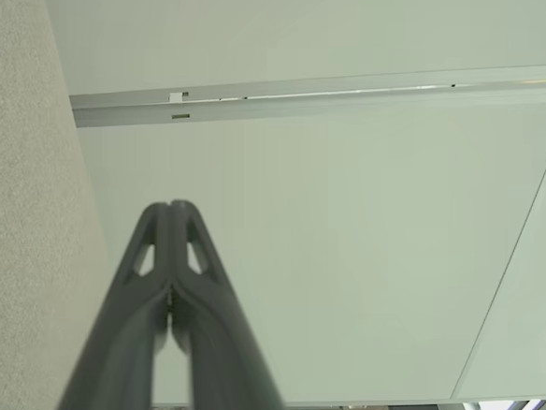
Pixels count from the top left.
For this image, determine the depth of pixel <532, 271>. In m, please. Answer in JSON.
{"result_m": 1.274}

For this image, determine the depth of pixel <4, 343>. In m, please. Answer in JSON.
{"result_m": 0.302}

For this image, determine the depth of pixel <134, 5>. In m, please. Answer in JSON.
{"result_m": 0.733}

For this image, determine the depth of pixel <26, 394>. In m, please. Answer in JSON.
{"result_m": 0.339}

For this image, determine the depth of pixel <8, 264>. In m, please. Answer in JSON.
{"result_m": 0.308}

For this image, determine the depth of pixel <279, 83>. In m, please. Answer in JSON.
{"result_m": 0.870}

